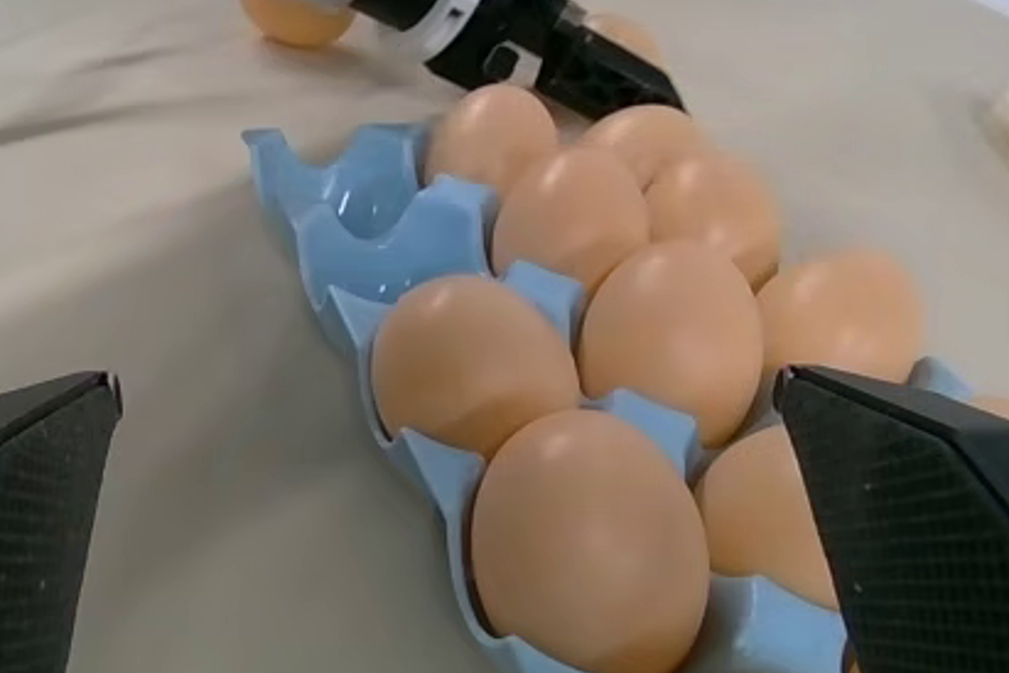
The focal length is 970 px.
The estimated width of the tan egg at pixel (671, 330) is 4.1 cm.
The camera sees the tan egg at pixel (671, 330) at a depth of 22.2 cm.
